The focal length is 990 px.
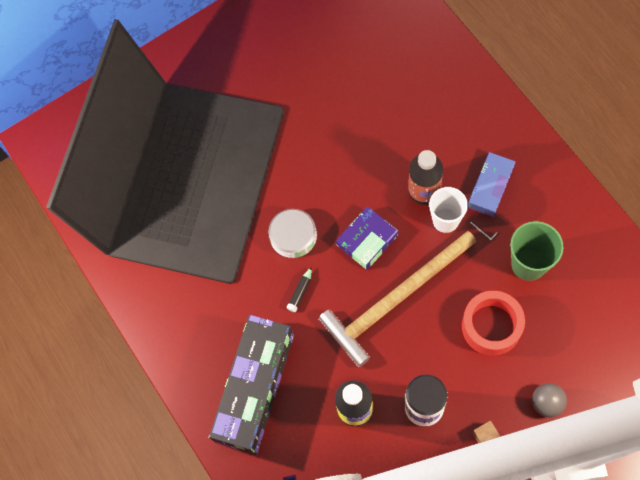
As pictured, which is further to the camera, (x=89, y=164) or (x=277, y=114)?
(x=277, y=114)

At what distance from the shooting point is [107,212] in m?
1.78

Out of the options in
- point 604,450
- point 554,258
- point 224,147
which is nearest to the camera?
point 604,450

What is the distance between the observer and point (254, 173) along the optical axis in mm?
1837

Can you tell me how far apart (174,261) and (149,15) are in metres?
0.48

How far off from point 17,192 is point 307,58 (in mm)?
1324

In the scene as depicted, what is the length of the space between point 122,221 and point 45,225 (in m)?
1.12

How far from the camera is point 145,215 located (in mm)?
1824

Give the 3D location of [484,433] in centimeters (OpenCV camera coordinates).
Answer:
(27.2, 32.0, 163.4)

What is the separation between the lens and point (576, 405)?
167.1 cm

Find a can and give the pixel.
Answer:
[292,233]

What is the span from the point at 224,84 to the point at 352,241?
41.8 cm

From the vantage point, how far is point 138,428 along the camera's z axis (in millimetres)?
2651

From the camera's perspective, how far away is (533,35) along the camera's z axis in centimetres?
296.0

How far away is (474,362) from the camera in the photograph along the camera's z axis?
170.6 centimetres

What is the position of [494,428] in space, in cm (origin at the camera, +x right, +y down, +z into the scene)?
(28.9, 31.2, 163.5)

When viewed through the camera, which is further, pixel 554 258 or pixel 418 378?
pixel 554 258

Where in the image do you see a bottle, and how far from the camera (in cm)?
(354, 403), 155.6 cm

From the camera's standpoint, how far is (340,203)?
1.82m
